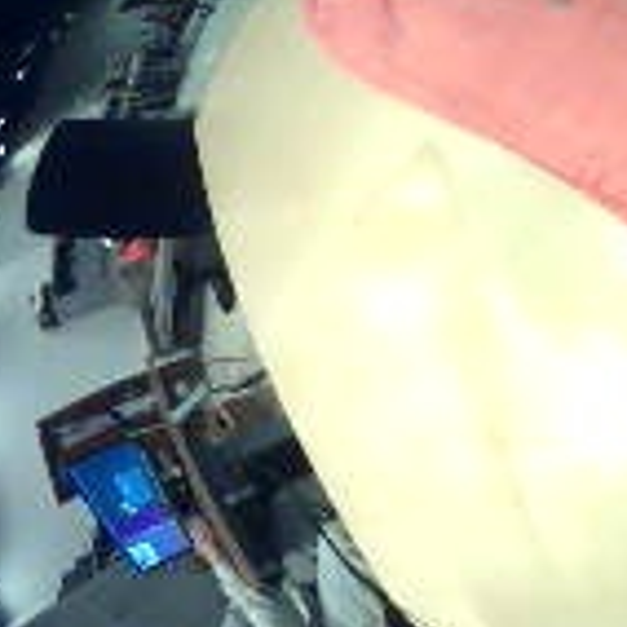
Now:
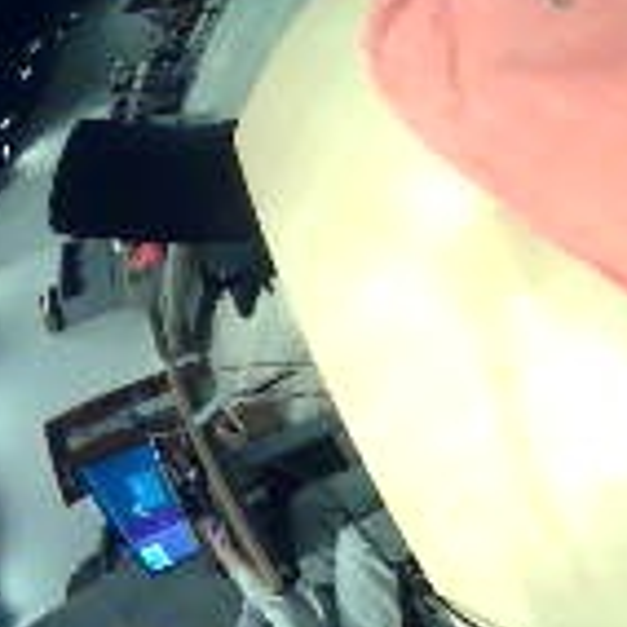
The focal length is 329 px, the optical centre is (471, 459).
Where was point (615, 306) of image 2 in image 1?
[568, 267]
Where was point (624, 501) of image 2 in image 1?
[588, 519]
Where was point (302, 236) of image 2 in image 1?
[247, 221]
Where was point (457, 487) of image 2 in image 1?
[403, 495]
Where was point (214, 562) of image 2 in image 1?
[201, 560]
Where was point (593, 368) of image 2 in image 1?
[543, 350]
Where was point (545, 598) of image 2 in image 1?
[506, 620]
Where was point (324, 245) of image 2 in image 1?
[265, 228]
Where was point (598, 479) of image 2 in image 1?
[555, 491]
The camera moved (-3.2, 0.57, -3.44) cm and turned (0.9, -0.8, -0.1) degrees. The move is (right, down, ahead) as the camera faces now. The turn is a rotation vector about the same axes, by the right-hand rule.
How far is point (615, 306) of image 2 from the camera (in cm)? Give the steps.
In image 1: (568, 267)
Lens distortion: too large to triangulate
Depth by eye ≈ 13.9 cm
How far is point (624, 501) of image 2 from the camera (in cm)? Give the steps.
In image 1: (588, 519)
Lens distortion: too large to triangulate
Depth by eye ≈ 17.6 cm
